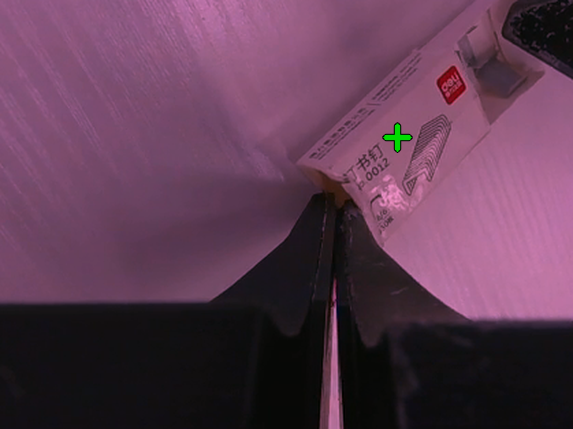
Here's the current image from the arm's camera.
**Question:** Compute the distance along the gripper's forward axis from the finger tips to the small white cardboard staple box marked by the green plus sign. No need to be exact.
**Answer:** 1 cm

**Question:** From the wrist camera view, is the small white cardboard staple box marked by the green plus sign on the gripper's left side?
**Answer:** no

